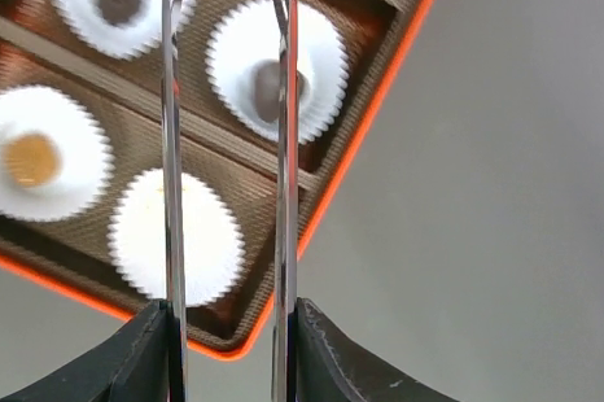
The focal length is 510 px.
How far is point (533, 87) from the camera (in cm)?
31.5
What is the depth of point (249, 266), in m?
0.299
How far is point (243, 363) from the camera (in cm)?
33.4
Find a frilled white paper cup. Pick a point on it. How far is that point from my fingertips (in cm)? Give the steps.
Where the fingertips would meet: at (231, 311), depth ~ 14.9 cm
Frilled white paper cup: at (38, 114), depth ~ 27.3 cm
Ahead = object depth - fingertip depth = 27.3 - 14.9 = 12.4 cm
Right of the fingertips ~ -10.4 cm
Down from the fingertips ~ -9.0 cm
Straight-line distance = sqrt(ahead**2 + right**2 + down**2) = sqrt(12.4**2 + (-10.4)**2 + (-9.0)**2) = 18.5 cm
